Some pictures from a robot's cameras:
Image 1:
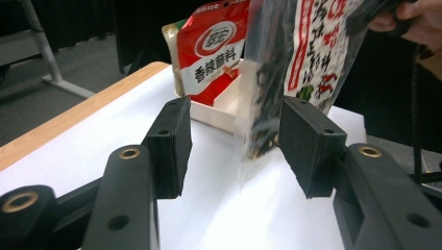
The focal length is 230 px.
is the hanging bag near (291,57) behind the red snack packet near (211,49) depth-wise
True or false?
false
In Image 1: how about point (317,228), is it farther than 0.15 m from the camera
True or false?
true
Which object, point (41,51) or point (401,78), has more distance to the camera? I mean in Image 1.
point (41,51)
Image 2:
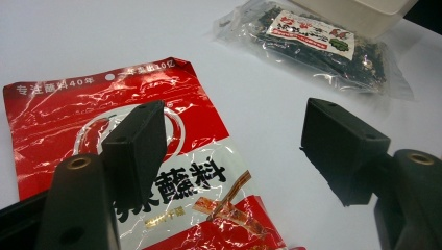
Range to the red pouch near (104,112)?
0.190 m
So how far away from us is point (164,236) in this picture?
0.139 m
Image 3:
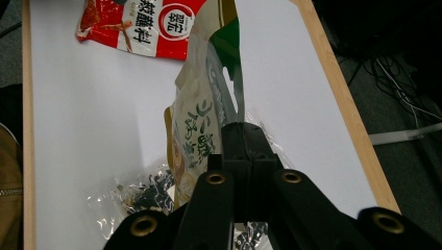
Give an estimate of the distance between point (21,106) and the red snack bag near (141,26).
0.233 m
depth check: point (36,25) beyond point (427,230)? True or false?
false
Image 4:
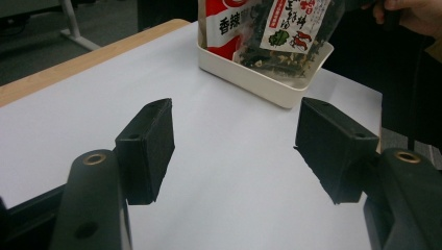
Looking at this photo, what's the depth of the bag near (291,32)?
0.384 m
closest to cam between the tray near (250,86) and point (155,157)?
point (155,157)
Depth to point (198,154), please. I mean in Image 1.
0.386 m
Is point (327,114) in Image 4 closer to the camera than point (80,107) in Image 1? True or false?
true
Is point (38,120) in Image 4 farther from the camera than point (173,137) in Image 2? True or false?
true
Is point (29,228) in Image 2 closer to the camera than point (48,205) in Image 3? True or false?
true
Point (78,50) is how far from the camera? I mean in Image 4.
1.596 m
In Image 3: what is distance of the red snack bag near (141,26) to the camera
0.366 m
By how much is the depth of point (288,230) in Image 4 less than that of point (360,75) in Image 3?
1.313 m
